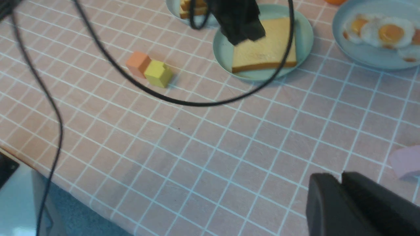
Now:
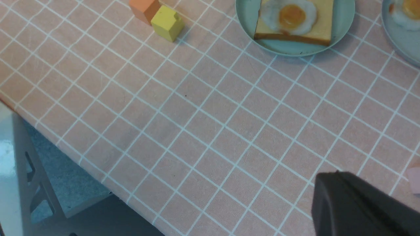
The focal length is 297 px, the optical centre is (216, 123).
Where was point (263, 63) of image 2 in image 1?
[243, 90]
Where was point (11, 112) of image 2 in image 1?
[30, 169]
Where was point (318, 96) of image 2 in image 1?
[295, 109]
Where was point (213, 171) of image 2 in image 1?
[210, 190]
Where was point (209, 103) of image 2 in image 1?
[200, 131]
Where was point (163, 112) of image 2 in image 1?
[161, 146]
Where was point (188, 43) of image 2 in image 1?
[177, 86]
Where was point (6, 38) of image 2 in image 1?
[27, 109]
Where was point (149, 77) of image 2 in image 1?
[146, 119]
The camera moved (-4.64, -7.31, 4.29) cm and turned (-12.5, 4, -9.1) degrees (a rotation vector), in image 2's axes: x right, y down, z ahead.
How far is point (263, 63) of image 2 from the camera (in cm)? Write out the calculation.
Match in image 1: (243, 90)
Lens distortion: small
With the camera's turn undone = (243, 90) rotated by (12.5, -4, 9.1) degrees = (233, 26)
Parallax in y = 26 - 63 = -37 px
Pixels from centre = 26 - 123 = -97 px
Depth = (focal length * move down - pixels from centre * move ahead) / parallax = (297 * (-7.31) - (-97) * 4.29) / (-37) = (-2171.07 - (-416.13)) / (-37) = -1754.94 / (-37) = 47.4 cm
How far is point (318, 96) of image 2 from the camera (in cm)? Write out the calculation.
Match in image 1: (295, 109)
Lens distortion: small
With the camera's turn undone = (295, 109) rotated by (12.5, -4, 9.1) degrees = (282, 55)
Parallax in y = 55 - 96 = -41 px
Pixels from centre = 55 - 123 = -68 px
Depth = (focal length * move down - pixels from centre * move ahead) / parallax = (297 * (-7.31) - (-68) * 4.29) / (-41) = (-2171.07 - (-291.72)) / (-41) = -1879.35 / (-41) = 45.8 cm
